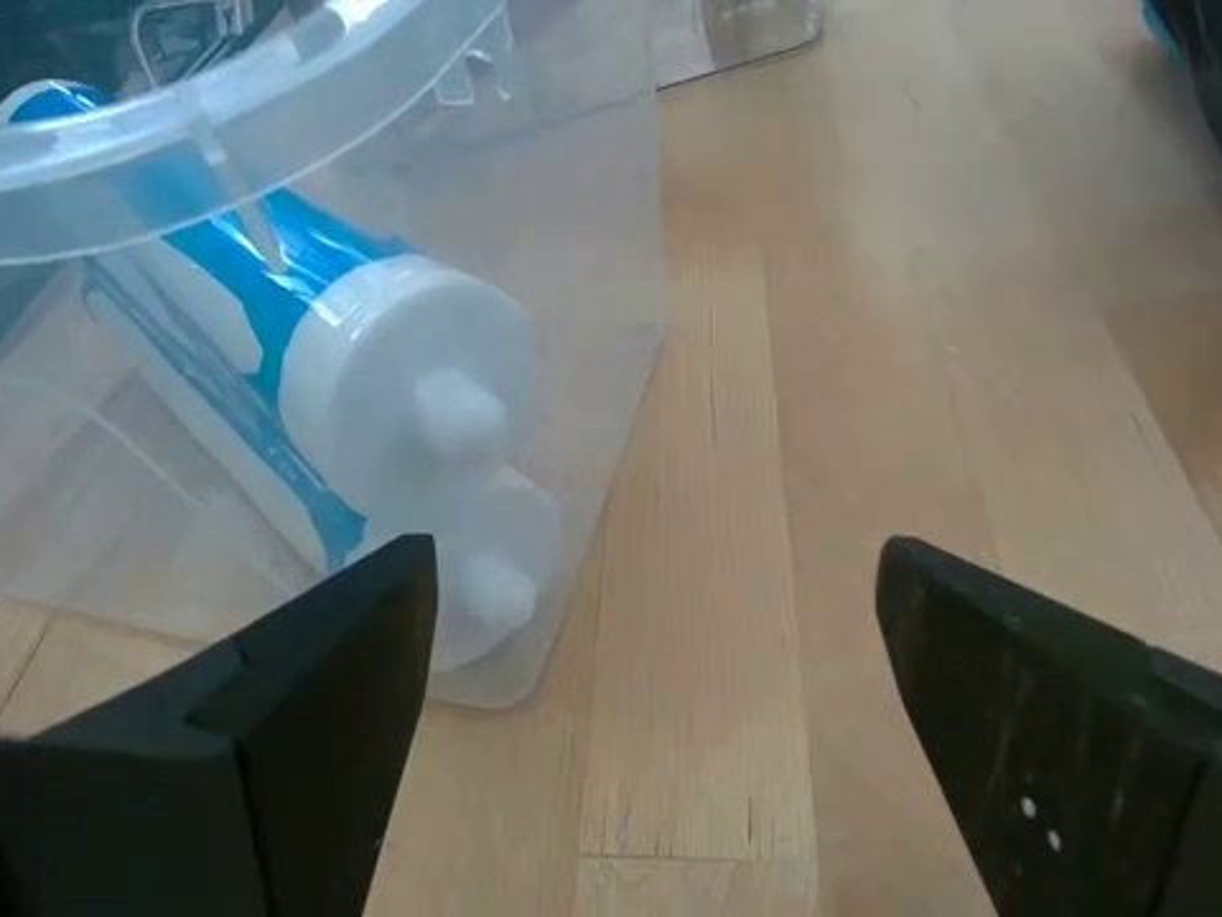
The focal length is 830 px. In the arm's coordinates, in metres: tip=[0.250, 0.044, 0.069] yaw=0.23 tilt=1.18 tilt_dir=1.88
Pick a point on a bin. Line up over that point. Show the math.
Bin: pixel (296, 113)
Where the gripper would land: (707, 841)
Gap right in the image ≈ -0.038 m
Gap up in the image ≈ 0.045 m
Image right, in the arm's axes = (cos(yaw), sin(yaw)) = (cos(0.23), sin(0.23)) = (0.974, 0.228)
Image up, in the arm's axes = (-sin(yaw), cos(yaw)) = (-0.228, 0.974)
Move = gap right · image right + gap up · image up = -0.038 · (0.974, 0.228) + 0.045 · (-0.228, 0.974) = (-0.047, 0.035) m
New position = tip + move = (0.250, 0.044) + (-0.047, 0.035) = (0.203, 0.079) m
Length of the move = √((-0.047)² + 0.035²) = 0.059 m
Lined up already (within 0.02 m)? 0.059 ≥ 0.02, so no
